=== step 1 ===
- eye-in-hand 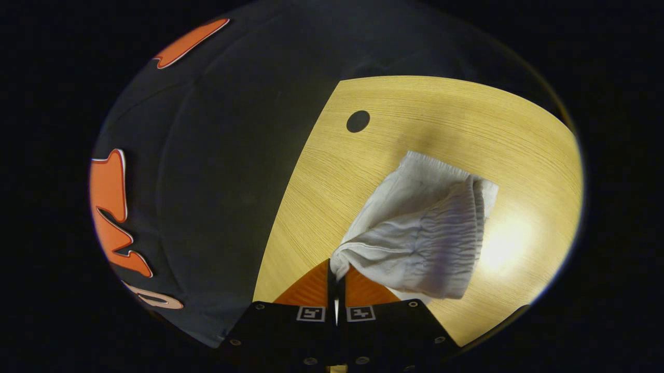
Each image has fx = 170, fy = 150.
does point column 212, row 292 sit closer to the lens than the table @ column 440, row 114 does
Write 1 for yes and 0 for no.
0
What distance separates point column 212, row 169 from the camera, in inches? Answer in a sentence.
I'd say 12.1 inches.
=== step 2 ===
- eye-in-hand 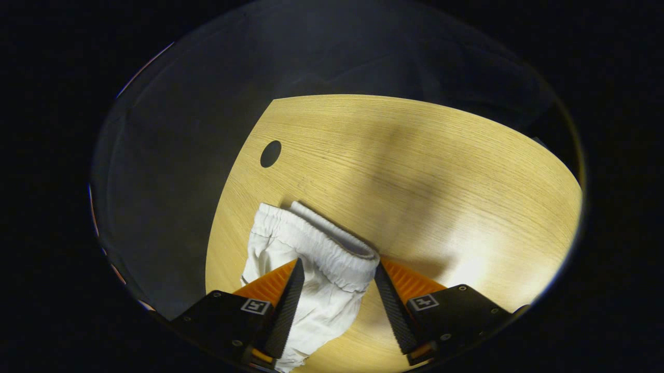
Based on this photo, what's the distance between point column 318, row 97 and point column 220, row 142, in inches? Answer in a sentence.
My estimate is 9.9 inches.
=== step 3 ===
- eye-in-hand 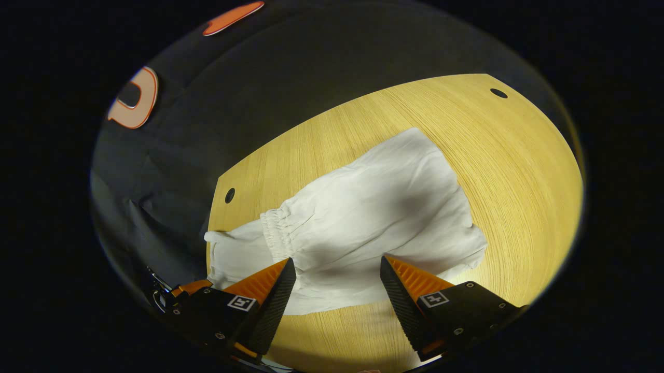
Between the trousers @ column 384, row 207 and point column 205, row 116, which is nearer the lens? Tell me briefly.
The trousers @ column 384, row 207, it seems.
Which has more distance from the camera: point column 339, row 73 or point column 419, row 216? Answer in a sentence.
Point column 339, row 73, it's more distant.
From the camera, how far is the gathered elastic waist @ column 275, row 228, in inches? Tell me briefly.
Approximately 9.1 inches.
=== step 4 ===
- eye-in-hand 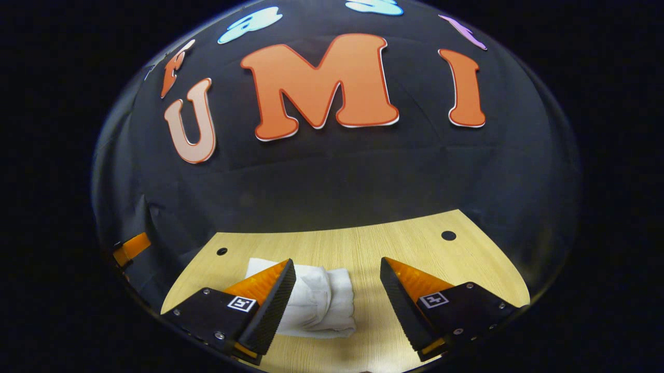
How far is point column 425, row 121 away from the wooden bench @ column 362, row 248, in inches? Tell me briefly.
Somewhere around 18.8 inches.
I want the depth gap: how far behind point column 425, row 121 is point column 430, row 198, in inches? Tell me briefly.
Around 6.3 inches deeper.
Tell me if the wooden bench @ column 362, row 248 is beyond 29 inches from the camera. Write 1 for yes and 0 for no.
0
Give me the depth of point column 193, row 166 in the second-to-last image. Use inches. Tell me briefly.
16.2 inches or so.
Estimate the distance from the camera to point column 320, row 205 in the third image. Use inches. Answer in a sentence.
Its depth is about 9.5 inches.
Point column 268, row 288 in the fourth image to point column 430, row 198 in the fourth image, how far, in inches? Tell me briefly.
approx 23.4 inches
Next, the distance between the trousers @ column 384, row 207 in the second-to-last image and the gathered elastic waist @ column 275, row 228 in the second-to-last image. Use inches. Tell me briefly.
Looks like 6.2 inches.
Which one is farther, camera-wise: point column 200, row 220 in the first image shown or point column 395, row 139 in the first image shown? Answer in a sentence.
Point column 200, row 220 in the first image shown is more distant.
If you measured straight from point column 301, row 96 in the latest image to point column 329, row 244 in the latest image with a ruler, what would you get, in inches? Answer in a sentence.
I'd say 20.5 inches.
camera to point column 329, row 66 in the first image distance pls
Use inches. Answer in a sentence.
Its depth is about 13.4 inches.
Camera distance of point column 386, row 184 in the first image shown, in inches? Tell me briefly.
9.3 inches or so.
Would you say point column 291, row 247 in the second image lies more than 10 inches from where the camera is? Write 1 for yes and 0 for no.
0
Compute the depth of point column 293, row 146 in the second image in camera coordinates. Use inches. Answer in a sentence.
The depth is 10.1 inches.
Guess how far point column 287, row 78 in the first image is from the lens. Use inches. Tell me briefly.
Somewhere near 12.1 inches.
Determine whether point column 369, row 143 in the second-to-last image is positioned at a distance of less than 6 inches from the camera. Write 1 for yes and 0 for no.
0
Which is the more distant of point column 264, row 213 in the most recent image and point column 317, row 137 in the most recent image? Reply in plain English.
Looks like point column 264, row 213 in the most recent image.
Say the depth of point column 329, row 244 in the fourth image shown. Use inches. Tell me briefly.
Somewhere near 21.8 inches.
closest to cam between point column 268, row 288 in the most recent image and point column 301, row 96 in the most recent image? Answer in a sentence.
The nearer one is point column 268, row 288 in the most recent image.
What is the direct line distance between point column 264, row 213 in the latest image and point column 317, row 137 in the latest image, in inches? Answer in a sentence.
It comes to 14.3 inches.
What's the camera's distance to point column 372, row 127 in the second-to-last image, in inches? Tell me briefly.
12.3 inches.
